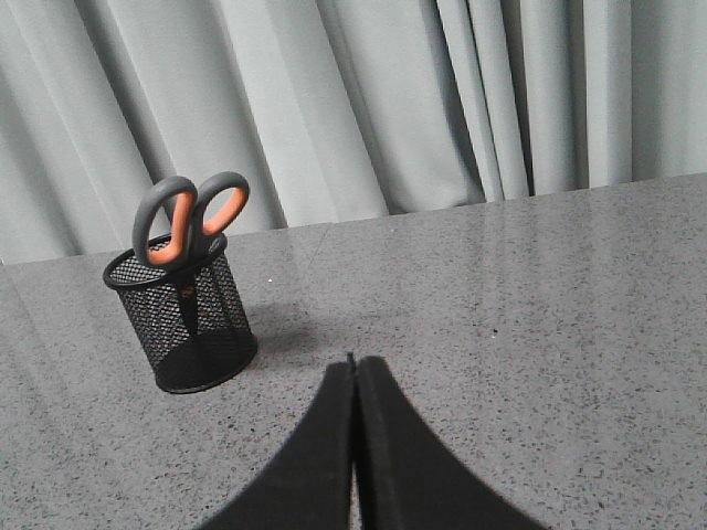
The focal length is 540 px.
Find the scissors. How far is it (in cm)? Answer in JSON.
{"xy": [192, 234], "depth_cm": 34.8}
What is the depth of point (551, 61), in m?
0.556
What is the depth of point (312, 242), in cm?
61.0
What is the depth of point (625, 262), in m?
0.438
